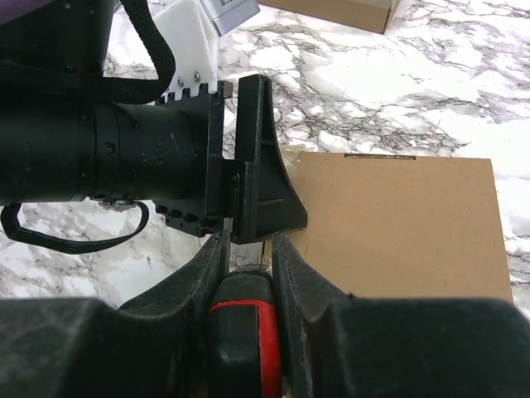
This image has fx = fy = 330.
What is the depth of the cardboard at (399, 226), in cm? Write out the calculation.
Actual size ~ 14.6 cm
Opposite edges: (308, 224), (501, 230)
Apparent size = sqrt((501 - 308)**2 + (230 - 224)**2) = 193 px
Distance from the camera = focal length * actual size / apparent size = 330 * 14.6 / 193 = 25.0 cm
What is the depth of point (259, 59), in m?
0.415
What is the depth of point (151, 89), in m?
0.163
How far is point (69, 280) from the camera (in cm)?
33.5
